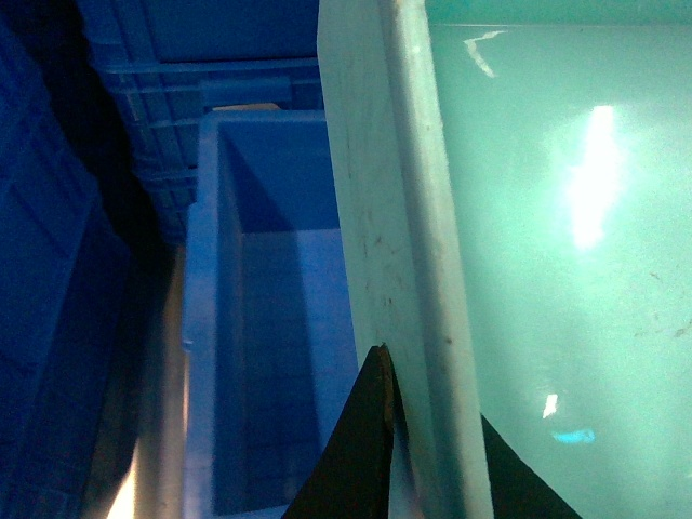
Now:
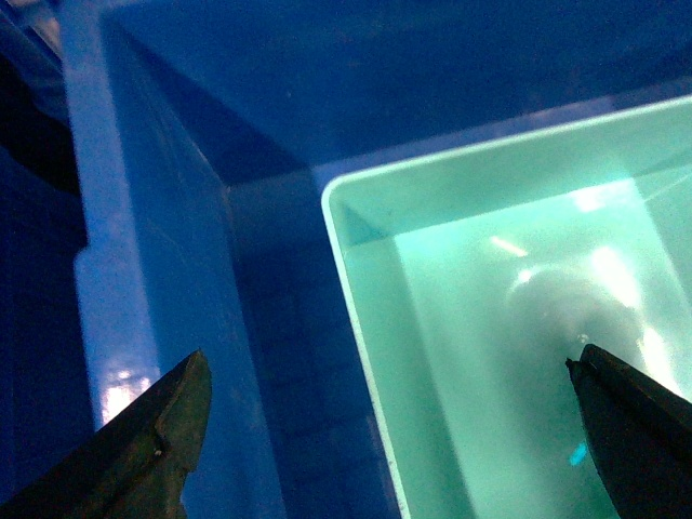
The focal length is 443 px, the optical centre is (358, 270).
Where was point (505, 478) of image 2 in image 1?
hidden
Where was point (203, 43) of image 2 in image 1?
[259, 144]
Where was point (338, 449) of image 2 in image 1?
[283, 392]
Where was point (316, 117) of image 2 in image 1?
[308, 194]
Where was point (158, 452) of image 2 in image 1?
on the gripper
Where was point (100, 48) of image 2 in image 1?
[214, 136]
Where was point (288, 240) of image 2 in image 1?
[277, 265]
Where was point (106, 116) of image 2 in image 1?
[211, 162]
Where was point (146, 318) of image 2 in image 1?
[213, 237]
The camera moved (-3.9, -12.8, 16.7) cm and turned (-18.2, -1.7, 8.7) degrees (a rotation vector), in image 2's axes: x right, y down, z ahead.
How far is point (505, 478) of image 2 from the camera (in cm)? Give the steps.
Same point in image 1: hidden, so can't triangulate
Depth by eye ≈ 28.7 cm
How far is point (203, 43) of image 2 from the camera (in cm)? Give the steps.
Same point in image 1: (259, 144)
Lens distortion: small
Corrected for the turn = (259, 144) rotated by (18.2, 1.7, -8.7) degrees = (227, -8)
Shift in y = -8 - 43 = -51 px
Pixels from centre = -8 - 270 = -278 px
Depth = (focal length * move down - pixels from centre * move ahead) / shift = (443 * (-12.8) - (-278) * 16.7) / (-51) = (-5670.4 - (-4642.6)) / (-51) = -1027.8 / (-51) = 20.2 cm
